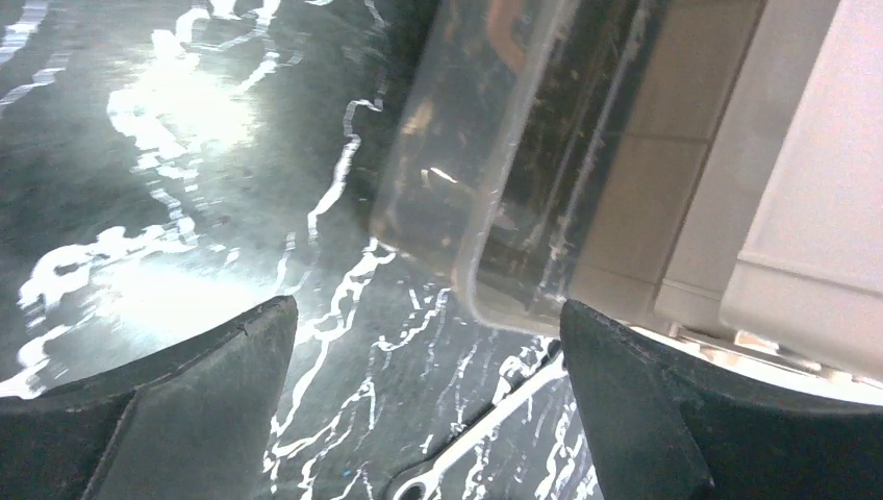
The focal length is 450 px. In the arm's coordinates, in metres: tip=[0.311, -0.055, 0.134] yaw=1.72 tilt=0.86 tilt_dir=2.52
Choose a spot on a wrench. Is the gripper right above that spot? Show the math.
Wrench: pixel (412, 479)
Spot straight below the gripper: (286, 236)
Gap right in the image ≈ 0.078 m
Gap up in the image ≈ -0.203 m
Image right, in the arm's axes = (cos(yaw), sin(yaw)) = (cos(1.72), sin(1.72)) = (-0.149, 0.989)
Image up, in the arm's axes = (-sin(yaw), cos(yaw)) = (-0.989, -0.149)
Move = gap right · image right + gap up · image up = 0.078 · (-0.149, 0.989) + (-0.203) · (-0.989, -0.149) = (0.189, 0.107) m
Goal = tip + move = (0.311, -0.055) + (0.189, 0.107) = (0.500, 0.052) m
Distance to move = √(0.189² + 0.107²) = 0.217 m
Lined up (within 0.02 m)? 0.217 ≥ 0.02, so no
